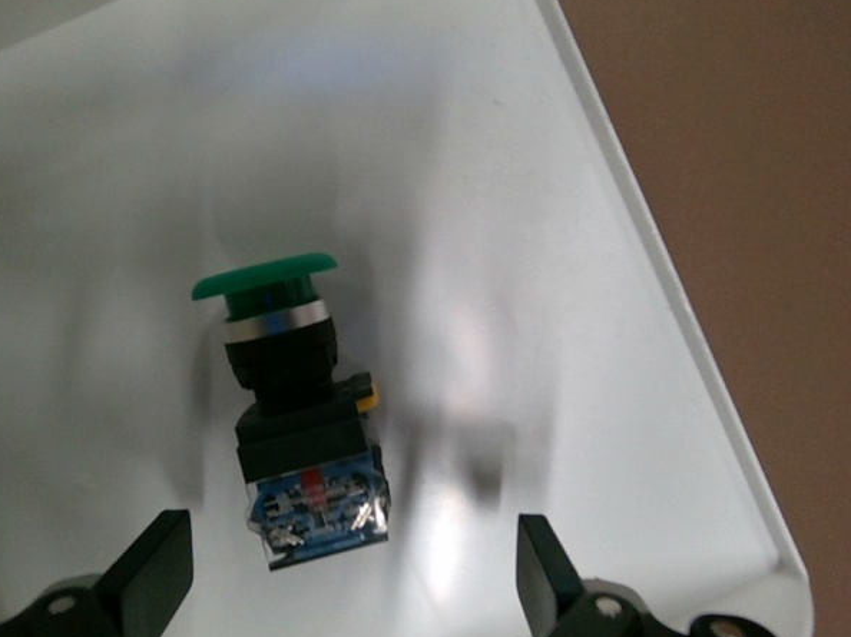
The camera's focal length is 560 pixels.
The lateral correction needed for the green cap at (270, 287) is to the left.
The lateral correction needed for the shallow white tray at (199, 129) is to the left.
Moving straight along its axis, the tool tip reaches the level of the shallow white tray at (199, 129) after 2cm.
